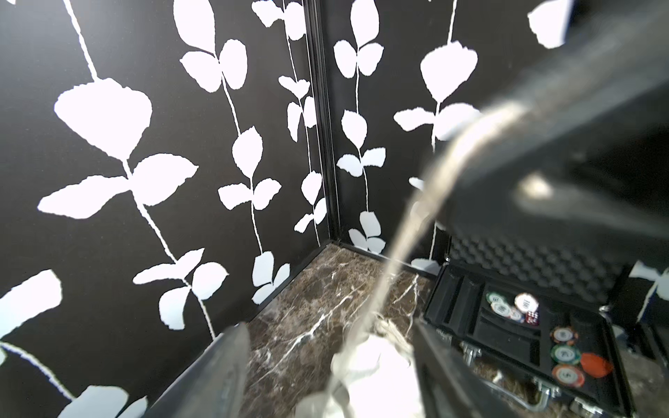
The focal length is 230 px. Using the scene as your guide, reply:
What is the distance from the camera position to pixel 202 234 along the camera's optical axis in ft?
1.585

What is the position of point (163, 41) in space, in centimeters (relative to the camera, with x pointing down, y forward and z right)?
(-24.1, 37.5, -26.5)

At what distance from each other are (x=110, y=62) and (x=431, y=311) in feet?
2.292

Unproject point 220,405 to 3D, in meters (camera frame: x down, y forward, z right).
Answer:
(0.066, 0.081, -0.037)

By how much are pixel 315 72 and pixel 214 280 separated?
562 millimetres

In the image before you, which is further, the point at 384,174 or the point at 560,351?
the point at 384,174

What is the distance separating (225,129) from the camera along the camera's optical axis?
0.483 metres

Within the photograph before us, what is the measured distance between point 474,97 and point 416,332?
20.93 inches

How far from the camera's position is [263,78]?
535 millimetres

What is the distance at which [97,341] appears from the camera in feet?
1.228

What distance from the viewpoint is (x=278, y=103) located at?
0.583 metres

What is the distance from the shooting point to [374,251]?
0.818 m

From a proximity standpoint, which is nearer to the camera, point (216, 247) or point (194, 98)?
point (194, 98)

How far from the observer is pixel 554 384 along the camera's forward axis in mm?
367

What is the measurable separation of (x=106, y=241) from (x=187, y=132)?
206 mm

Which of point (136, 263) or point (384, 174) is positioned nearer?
point (136, 263)

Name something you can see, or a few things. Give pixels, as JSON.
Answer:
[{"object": "drawstring", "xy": [392, 254]}]

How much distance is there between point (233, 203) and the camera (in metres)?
0.530
